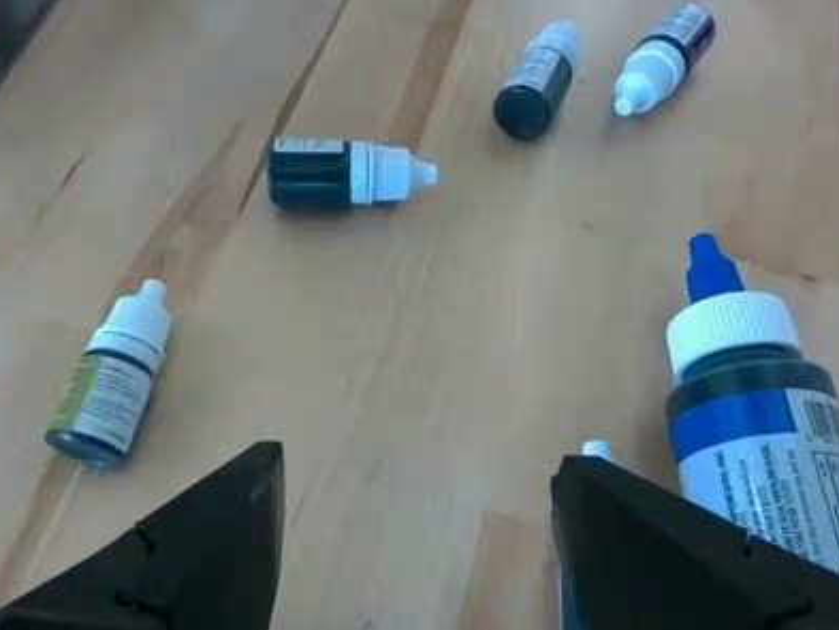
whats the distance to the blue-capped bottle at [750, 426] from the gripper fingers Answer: 7.5 centimeters
